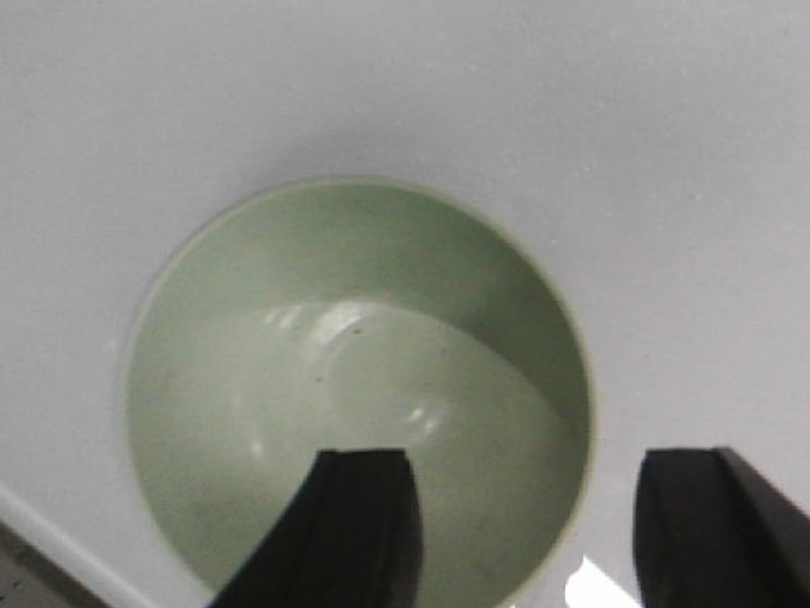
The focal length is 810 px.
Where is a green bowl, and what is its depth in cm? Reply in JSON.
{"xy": [345, 313], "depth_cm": 27.7}
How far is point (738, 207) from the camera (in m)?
0.273
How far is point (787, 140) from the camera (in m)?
0.272
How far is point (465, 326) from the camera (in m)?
0.268
